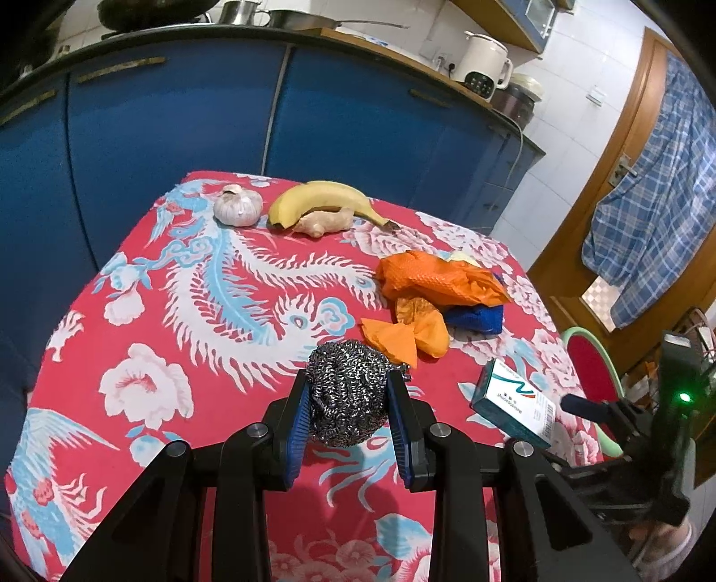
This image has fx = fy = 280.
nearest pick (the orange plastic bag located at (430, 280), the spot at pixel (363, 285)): the orange plastic bag located at (430, 280)
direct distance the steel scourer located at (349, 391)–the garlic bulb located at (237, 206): 9 inches
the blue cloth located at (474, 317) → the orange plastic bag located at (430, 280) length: 2 inches
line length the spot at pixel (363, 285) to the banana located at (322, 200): 5 inches
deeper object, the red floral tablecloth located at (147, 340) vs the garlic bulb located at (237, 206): the garlic bulb
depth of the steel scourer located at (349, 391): 4 inches
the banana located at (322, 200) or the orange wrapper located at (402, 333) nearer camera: the orange wrapper
